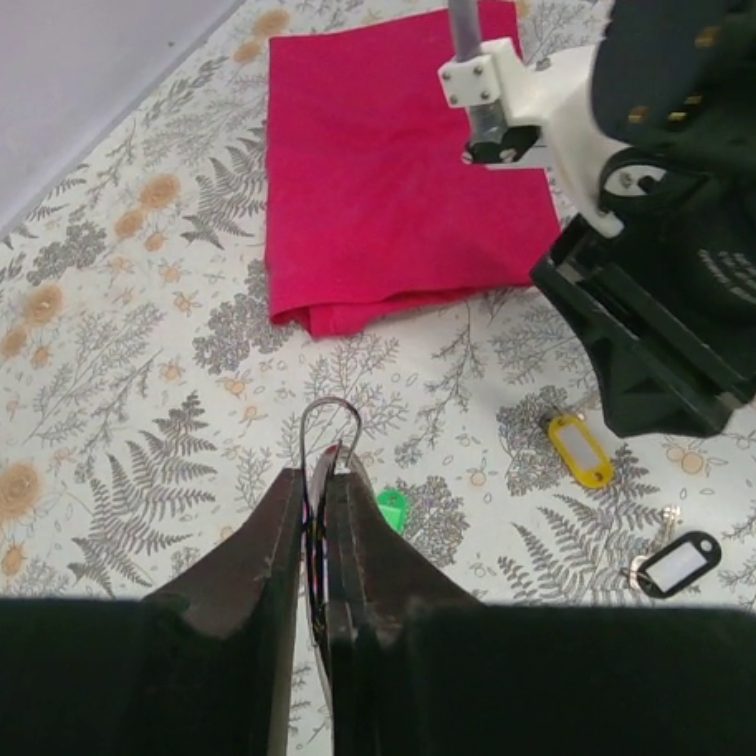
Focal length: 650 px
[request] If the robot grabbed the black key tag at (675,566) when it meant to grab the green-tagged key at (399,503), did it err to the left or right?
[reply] Right
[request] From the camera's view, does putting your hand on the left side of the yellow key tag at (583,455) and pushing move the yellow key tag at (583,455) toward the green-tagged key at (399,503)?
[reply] No
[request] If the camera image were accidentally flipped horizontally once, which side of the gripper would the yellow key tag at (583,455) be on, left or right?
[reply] Left
